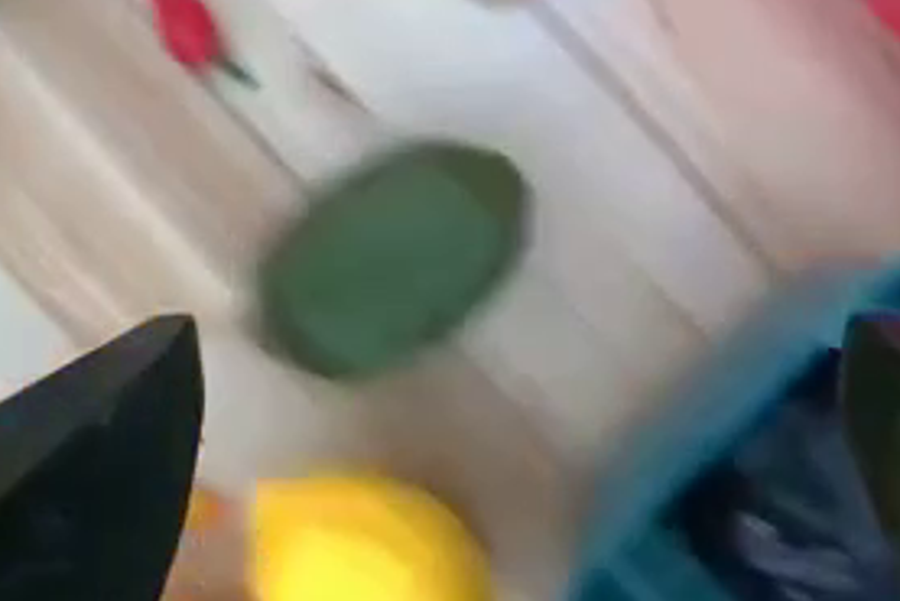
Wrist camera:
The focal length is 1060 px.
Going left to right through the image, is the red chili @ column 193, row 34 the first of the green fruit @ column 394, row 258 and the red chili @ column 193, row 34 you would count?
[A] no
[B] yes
[B]
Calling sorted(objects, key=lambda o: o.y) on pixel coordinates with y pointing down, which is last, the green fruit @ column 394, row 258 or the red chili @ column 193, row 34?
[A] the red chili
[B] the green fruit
[B]
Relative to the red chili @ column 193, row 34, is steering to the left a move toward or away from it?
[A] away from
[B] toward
[B]
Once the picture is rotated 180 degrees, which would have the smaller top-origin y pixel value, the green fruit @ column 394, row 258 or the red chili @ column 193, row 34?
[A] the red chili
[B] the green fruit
[B]
